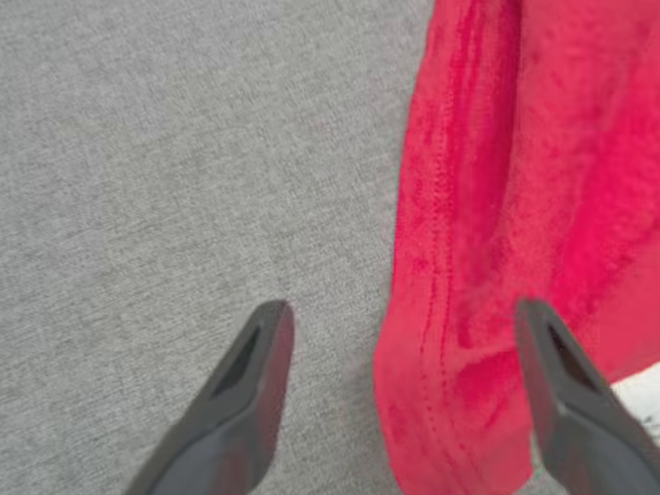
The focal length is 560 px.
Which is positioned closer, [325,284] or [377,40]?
[325,284]

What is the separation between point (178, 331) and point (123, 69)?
0.096 meters

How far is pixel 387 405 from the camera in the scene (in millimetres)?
136

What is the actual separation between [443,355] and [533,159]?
5.8 cm

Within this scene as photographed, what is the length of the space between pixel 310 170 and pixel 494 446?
4.06 inches

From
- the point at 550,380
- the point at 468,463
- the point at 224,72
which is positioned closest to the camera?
the point at 550,380

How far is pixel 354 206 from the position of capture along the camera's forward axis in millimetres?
181

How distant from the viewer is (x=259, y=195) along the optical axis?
184 mm

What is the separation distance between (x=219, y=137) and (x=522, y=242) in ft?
0.345

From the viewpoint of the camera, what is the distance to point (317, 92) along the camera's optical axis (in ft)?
0.648

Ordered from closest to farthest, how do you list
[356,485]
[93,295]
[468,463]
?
[468,463] < [356,485] < [93,295]

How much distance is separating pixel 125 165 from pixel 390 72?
93mm

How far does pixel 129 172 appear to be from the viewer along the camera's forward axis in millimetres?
190

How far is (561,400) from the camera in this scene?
0.246 ft

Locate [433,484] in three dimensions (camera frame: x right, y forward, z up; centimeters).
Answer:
(2.5, 13.0, -5.7)

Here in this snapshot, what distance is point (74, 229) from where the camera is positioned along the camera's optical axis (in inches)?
7.23

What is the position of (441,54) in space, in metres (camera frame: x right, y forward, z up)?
(0.039, 0.194, 0.067)

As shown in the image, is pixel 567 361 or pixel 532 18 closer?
pixel 567 361

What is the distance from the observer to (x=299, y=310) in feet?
0.556

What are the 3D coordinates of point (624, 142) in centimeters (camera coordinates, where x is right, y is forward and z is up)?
(9.8, 17.6, 3.5)

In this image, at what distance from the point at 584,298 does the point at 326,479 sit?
89mm

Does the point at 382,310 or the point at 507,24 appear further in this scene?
the point at 507,24

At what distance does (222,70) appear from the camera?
0.204m
